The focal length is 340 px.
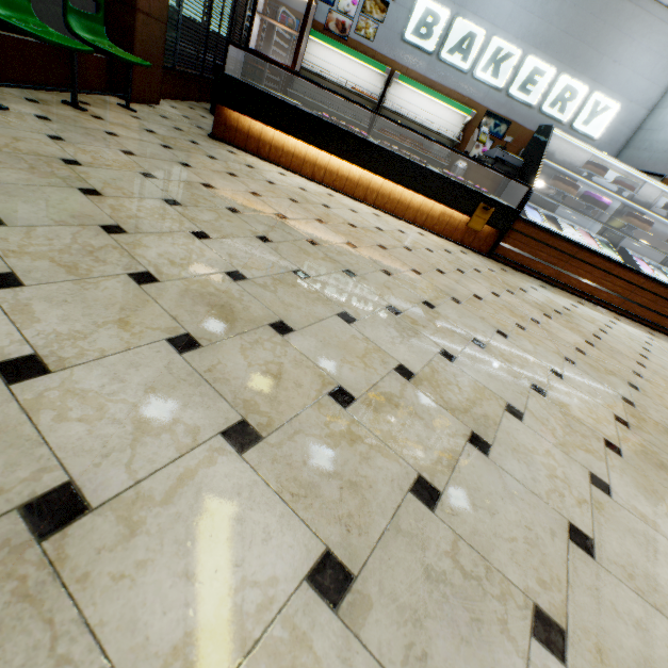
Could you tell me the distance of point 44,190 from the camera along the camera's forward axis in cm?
173

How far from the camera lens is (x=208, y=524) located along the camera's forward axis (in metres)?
0.81

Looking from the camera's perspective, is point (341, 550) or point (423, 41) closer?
point (341, 550)

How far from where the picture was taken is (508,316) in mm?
2990

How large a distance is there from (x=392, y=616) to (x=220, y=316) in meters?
1.16

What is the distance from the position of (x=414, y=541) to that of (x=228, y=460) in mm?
577

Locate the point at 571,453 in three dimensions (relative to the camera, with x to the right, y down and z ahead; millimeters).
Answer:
(1145, 573, 1643)

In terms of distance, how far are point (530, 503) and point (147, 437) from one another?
1326 millimetres

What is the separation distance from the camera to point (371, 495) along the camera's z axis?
1.04 metres

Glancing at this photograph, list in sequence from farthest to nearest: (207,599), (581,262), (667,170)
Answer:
(667,170), (581,262), (207,599)

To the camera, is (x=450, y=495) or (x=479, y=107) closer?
(x=450, y=495)

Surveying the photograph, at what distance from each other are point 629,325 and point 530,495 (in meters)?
4.94

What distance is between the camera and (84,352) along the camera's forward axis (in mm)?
1058

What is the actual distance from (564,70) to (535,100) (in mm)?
737

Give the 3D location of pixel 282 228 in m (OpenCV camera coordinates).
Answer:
(-0.39, -0.81, 2.61)

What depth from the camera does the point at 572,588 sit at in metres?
1.05

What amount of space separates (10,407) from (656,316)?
715cm

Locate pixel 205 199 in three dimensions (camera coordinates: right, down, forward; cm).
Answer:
(-93, -98, 247)

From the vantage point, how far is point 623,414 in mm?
2241

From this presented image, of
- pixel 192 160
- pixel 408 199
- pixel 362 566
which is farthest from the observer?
pixel 408 199

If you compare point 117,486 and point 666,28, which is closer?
point 117,486

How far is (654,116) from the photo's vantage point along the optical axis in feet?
25.8

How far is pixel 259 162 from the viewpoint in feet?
13.6
